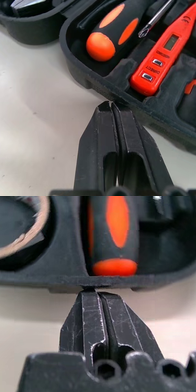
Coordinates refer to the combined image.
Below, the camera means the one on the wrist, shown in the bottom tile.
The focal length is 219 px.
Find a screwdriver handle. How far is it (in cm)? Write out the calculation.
Location: (109, 226)
Edge pixels: (88, 218), (138, 218)
Size in pixels = 138 − 88 = 50 px
Actual size ≈ 2.6 cm
Depth = focal length × actual size / size in pixels = 219 × 2.6 / 50 = 11.4 cm
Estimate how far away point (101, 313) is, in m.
0.077
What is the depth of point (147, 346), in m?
0.064
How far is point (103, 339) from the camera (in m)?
0.065
